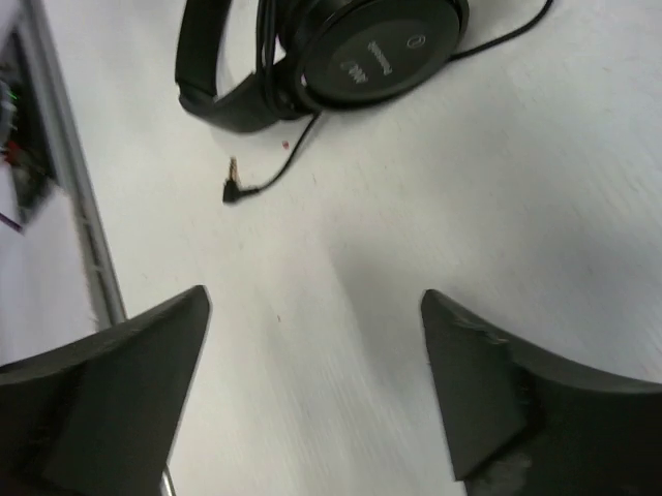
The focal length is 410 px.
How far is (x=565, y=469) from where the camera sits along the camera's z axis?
0.219 ft

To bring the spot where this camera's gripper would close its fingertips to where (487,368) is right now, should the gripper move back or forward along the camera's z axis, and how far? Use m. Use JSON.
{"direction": "back", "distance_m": 0.057}

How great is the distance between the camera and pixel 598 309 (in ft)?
0.469

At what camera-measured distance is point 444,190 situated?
17.4 cm

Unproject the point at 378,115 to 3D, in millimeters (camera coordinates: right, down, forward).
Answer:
(22, -66, 191)

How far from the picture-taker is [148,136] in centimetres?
29.2

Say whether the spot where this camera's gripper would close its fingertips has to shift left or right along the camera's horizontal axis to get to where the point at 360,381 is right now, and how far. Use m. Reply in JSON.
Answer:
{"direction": "right", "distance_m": 0.020}

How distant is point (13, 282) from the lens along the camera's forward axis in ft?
1.382

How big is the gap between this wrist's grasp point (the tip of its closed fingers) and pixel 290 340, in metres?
0.077

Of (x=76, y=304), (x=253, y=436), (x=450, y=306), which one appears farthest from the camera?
(x=76, y=304)

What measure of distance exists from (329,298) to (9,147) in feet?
1.418

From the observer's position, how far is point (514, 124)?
159 mm

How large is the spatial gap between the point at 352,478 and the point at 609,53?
209mm

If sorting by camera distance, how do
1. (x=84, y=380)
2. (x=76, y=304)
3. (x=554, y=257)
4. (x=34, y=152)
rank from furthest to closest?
1. (x=34, y=152)
2. (x=76, y=304)
3. (x=554, y=257)
4. (x=84, y=380)

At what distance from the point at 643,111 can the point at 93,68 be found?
38.1 centimetres

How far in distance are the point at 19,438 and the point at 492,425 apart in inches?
3.47

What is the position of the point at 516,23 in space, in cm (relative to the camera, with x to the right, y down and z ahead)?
(7.3, -9.2, 15.9)

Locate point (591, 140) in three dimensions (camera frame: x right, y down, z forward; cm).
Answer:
(9.4, -4.1, 14.5)

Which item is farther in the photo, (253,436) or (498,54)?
(253,436)

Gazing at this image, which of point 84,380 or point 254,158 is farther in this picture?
point 254,158

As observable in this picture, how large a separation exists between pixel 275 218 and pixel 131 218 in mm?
142

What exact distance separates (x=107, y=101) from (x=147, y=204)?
0.105 meters

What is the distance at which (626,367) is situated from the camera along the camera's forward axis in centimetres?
13.8

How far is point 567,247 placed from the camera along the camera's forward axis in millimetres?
148

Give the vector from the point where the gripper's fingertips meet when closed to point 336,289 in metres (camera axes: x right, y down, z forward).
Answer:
(0.009, 0.001, 0.054)

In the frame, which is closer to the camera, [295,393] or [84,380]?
[84,380]

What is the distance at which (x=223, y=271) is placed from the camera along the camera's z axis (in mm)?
247
